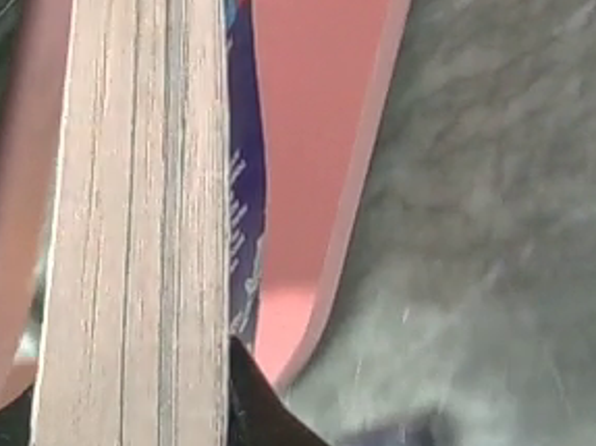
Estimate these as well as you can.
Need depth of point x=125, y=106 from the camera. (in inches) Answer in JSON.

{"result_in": 4.3}

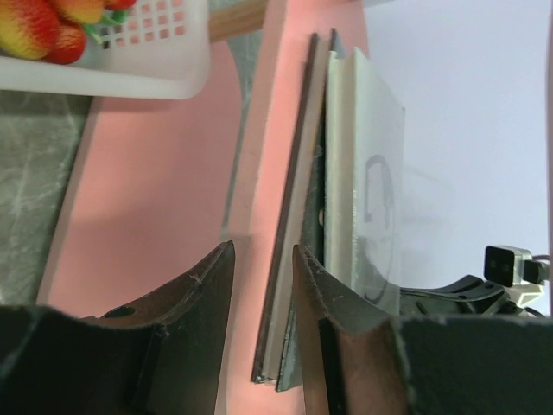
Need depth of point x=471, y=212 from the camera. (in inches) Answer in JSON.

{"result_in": 25.5}

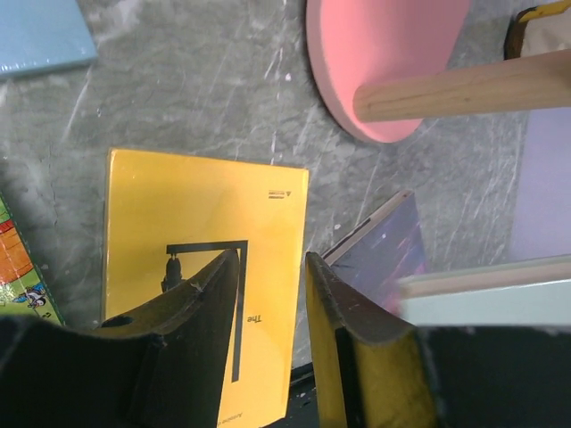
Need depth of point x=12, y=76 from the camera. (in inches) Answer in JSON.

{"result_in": 6.3}

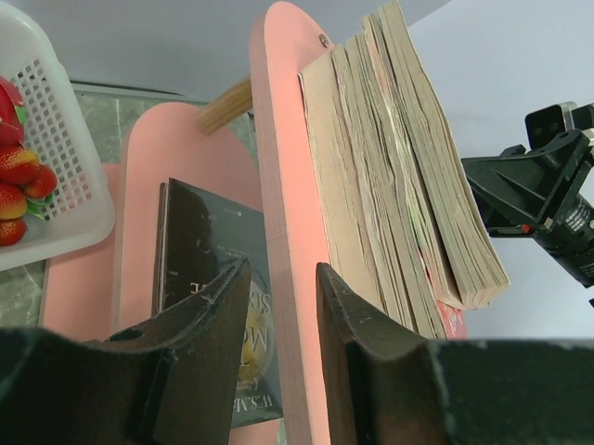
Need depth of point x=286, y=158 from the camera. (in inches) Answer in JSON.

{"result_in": 8.3}

